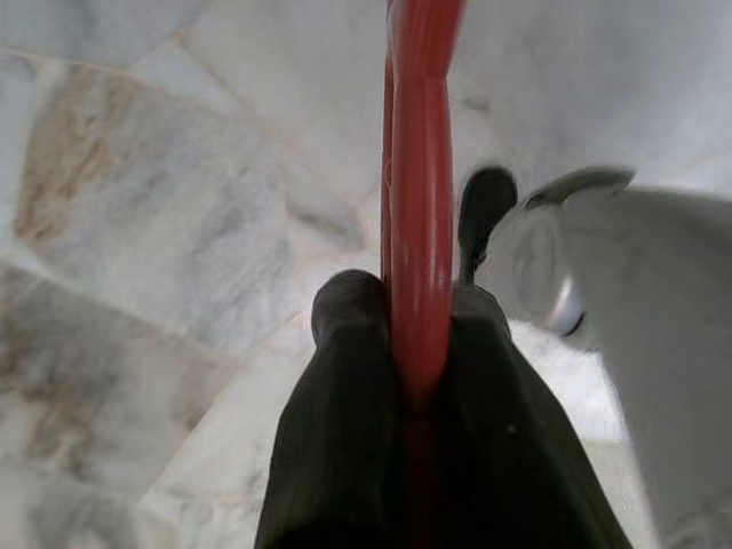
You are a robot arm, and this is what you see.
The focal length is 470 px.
Prompt: Give me the depth of the spot at pixel [339, 129]. Give it in centimetres.
Response: Approximately 59.2 centimetres

Prompt: Guess how far the spot at pixel [205, 119] is from the lens. Give it in centimetres.
Response: Approximately 60.3 centimetres

Prompt: Roughly how far is the spot at pixel [135, 77] from the spot at pixel [205, 119] in the actual scene in centimetres?
Response: Approximately 10.4 centimetres

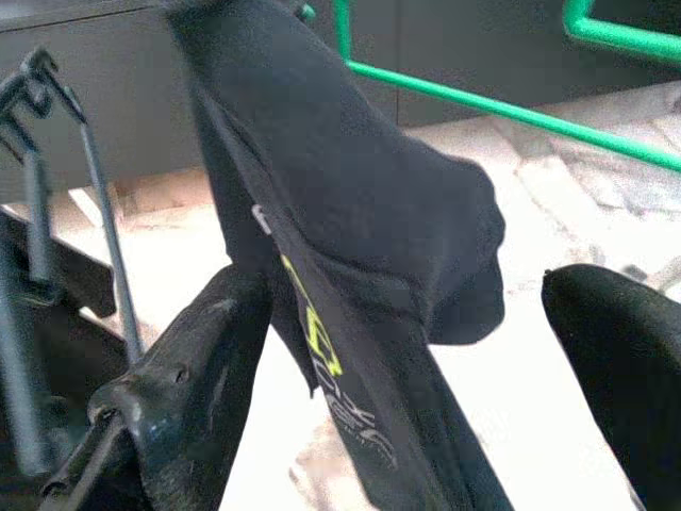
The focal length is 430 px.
Prompt: Give me the depth of the spot at pixel [628, 229]. Give it in centimetres.
Response: Approximately 101.0 centimetres

Prompt: Guess how far the spot at pixel [663, 221] is from the lens. Give it in centimetres.
Response: Approximately 101.4 centimetres

Prompt: Roughly how far is the spot at pixel [641, 312] from the spot at pixel [272, 20] in the actual scene in centimetres?
Response: Approximately 10.2 centimetres

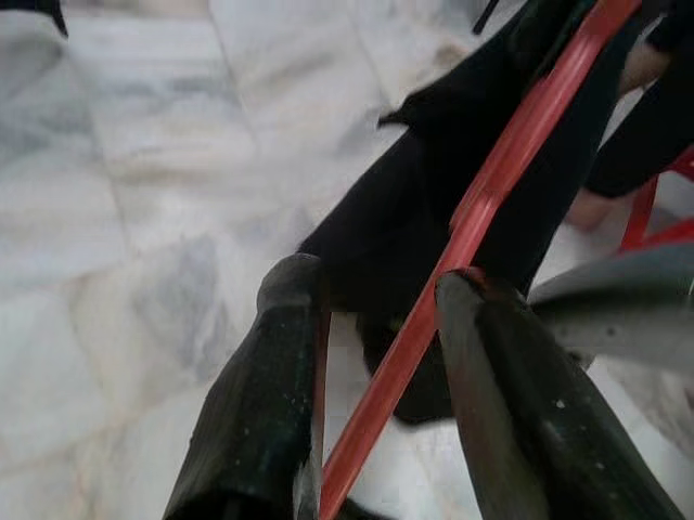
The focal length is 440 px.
Prompt: Give me the depth of the spot at pixel [485, 176]. Give it in centimetres.
Response: Approximately 15.9 centimetres

Prompt: Guess how far the spot at pixel [2, 464] is from the lens. Give it in centimetres.
Response: Approximately 62.3 centimetres

Prompt: Roughly how far is the spot at pixel [436, 16] from the spot at pixel [485, 176] in the actual scene in centimetres?
Response: Approximately 114.3 centimetres

